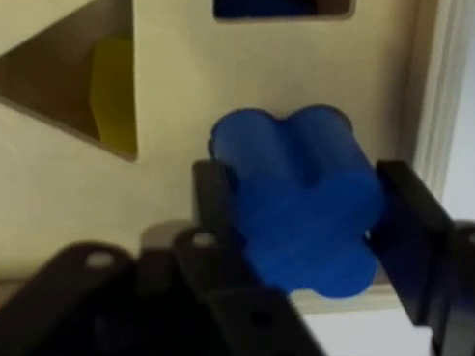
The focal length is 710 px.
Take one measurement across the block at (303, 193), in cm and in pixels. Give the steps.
Actual size ≈ 4.6 cm
Endpoints: (279, 118), (338, 298)
Size in the image = sqrt((338 - 279)^2 + (298 - 118)^2) = 189 px
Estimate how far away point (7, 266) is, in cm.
19.4
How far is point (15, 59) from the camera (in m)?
0.177
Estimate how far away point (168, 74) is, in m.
0.174
